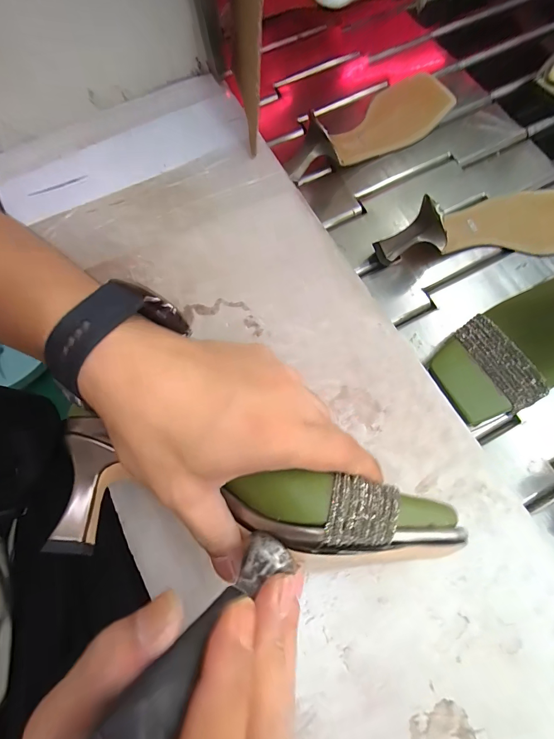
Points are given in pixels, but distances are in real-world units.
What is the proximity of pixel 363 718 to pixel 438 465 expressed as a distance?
0.161 m

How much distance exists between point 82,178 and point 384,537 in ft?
1.248

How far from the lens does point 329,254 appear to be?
0.295 m

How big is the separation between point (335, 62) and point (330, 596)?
580 mm

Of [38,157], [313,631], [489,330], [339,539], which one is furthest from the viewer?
[38,157]

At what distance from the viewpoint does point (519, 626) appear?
0.217m

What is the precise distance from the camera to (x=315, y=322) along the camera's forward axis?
0.906 ft

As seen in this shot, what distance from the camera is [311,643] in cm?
21.6

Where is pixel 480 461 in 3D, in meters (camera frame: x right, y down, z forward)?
(0.147, 0.067, 0.244)

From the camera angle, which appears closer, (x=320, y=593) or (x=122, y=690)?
(x=122, y=690)

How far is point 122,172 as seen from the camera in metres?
0.316

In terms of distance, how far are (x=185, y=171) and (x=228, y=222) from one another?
0.226 feet

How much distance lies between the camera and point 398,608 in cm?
22.1

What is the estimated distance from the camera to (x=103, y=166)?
31.8 centimetres

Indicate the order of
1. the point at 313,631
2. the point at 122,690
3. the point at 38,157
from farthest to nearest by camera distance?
the point at 38,157, the point at 313,631, the point at 122,690

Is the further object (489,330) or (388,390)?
(489,330)

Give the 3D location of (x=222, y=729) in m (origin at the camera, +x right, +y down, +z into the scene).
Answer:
(-0.017, 0.113, 0.107)

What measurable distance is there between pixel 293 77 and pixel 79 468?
501mm

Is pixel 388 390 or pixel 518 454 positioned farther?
pixel 518 454

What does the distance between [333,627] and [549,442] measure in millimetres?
243

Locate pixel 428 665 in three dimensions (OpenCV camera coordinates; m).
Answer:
(0.095, 0.186, 0.213)

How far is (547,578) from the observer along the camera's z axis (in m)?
0.225

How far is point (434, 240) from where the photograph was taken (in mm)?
319
